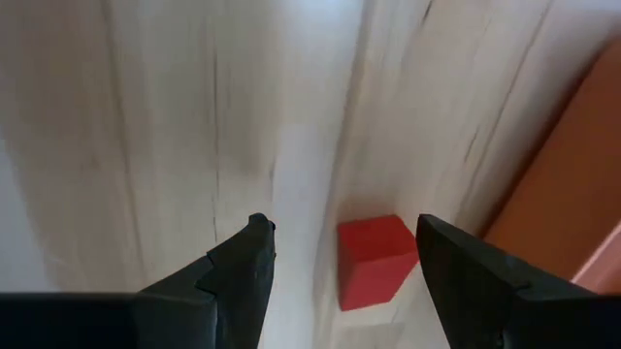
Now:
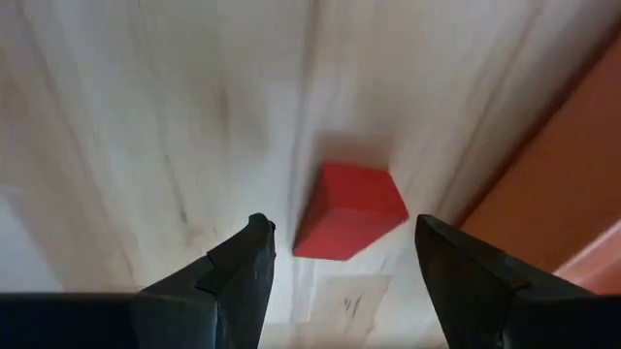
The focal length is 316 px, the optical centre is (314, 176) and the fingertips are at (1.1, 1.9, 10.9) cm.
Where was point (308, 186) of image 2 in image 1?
[335, 242]
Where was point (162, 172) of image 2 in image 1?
[210, 234]
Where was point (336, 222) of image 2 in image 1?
[362, 275]
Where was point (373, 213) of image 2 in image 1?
[390, 258]
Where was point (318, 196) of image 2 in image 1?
[345, 252]
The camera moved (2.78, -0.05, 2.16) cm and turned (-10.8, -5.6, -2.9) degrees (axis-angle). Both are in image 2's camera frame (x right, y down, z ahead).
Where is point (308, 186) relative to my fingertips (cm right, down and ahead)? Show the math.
Match in image 1: (335, 242)
Lens distortion: small
Without the rotation = (335, 242) rotated by (10.8, 5.6, 2.9) degrees = (364, 184)
Shift in x = 364 - 308 = 56 px
Pixels from centre = 364 - 314 = 50 px
Depth = (focal length * move right - pixels from centre * move ahead) / shift = (316 * 2.78 - 50 * 2.16) / 56 = (878.48 - 108) / 56 = 770.48 / 56 = 13.8 cm
Right of the camera = (x - centre x) * depth / focal length = (308 - 314) * 13.8 / 316 = -0.3 cm
Down from the camera = (y - centre y) * depth / focal length = (186 - 176) * 13.8 / 316 = 0.4 cm
From the fingertips = (right, down, depth) - fingertips = (-0.3, 0.4, 13.8) - (1.1, 1.9, 10.9) = (-1.4, -1.5, 2.9) cm
Would the fingertips close on that exact spot? no
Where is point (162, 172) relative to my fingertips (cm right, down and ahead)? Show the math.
Match in image 1: (210, 234)
Lens distortion: small
Without the rotation = (210, 234) rotated by (10.8, 5.6, 2.9) degrees = (243, 169)
Shift in x = 243 - 162 = 81 px
Pixels from centre = 243 - 314 = -71 px
Depth = (focal length * move right - pixels from centre * move ahead) / shift = (316 * 2.78 - (-71) * 2.16) / 81 = (878.48 - (-153.36)) / 81 = 1031.84 / 81 = 12.7 cm
Right of the camera = (x - centre x) * depth / focal length = (162 - 314) * 12.7 / 316 = -6.1 cm
Down from the camera = (y - centre y) * depth / focal length = (172 - 176) * 12.7 / 316 = -0.2 cm
From the fingertips = (right, down, depth) - fingertips = (-6.1, -0.2, 12.7) - (1.1, 1.9, 10.9) = (-7.2, -2.1, 1.8) cm
Would the fingertips close on that exact spot? no
